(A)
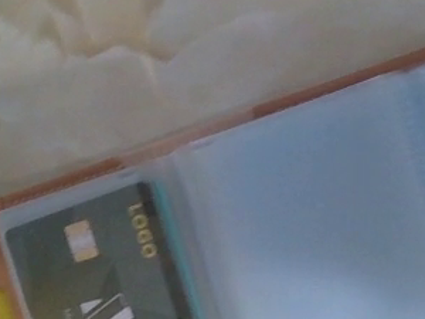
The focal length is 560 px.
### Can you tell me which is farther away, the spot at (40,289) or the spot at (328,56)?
The spot at (40,289).

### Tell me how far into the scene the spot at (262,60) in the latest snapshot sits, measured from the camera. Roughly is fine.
148 millimetres.

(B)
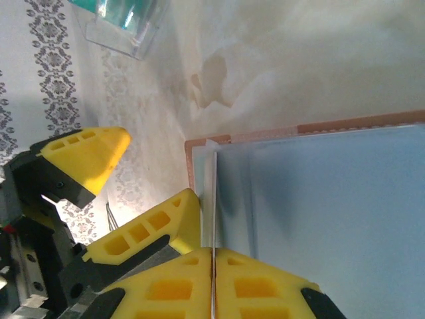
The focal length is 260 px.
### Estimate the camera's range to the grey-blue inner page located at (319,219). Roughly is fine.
85 millimetres.

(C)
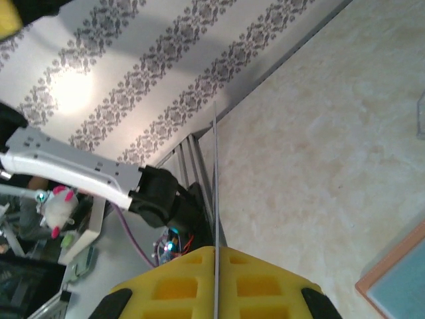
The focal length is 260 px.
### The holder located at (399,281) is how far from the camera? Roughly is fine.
247 millimetres.

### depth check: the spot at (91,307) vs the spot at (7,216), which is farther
The spot at (7,216).

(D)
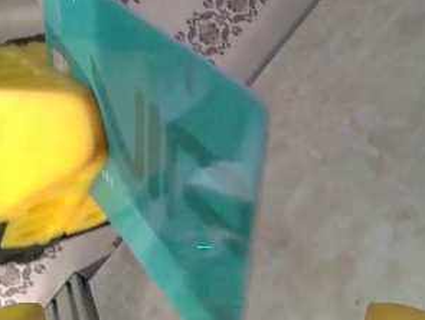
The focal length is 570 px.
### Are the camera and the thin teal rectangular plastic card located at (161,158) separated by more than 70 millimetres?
Yes.

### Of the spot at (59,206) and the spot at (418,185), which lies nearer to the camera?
The spot at (59,206).

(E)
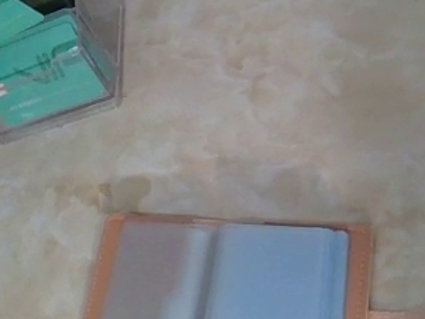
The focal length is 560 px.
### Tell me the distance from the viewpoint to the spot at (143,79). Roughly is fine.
389 millimetres.

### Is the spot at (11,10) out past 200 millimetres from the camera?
Yes.

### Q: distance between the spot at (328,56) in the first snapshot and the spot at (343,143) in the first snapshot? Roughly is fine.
24 millimetres.

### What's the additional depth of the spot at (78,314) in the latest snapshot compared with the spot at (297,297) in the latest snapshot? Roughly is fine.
61 millimetres.

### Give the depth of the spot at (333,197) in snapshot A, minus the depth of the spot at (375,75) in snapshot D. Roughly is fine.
-393 millimetres.

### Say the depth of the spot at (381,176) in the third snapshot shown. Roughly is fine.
321 millimetres.

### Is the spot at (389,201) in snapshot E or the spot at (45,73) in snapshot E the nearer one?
The spot at (389,201) in snapshot E.

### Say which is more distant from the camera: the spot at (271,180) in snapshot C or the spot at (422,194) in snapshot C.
The spot at (271,180) in snapshot C.

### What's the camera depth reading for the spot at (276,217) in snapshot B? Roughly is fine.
103 millimetres.

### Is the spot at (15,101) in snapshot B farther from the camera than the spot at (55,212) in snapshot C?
No.

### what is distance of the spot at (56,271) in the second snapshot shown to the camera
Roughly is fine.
145 millimetres.

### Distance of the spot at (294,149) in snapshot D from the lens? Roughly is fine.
554 millimetres.

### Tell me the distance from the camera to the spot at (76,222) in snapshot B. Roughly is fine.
674 millimetres.

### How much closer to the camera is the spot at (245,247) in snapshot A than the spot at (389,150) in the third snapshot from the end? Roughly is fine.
190 millimetres.

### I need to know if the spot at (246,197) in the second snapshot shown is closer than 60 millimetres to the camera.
No.

